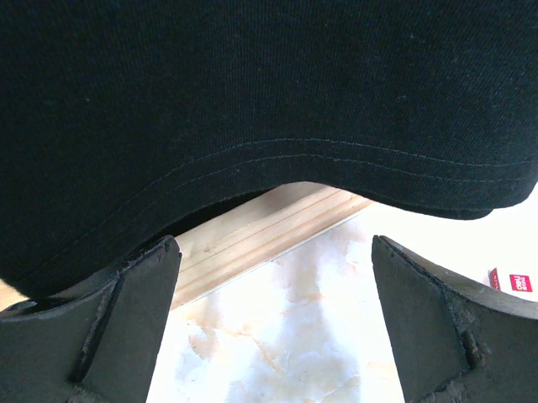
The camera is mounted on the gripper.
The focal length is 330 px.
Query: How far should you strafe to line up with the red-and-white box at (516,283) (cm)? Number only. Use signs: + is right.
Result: 14.1
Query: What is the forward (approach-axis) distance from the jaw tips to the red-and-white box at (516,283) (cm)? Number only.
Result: 0.6
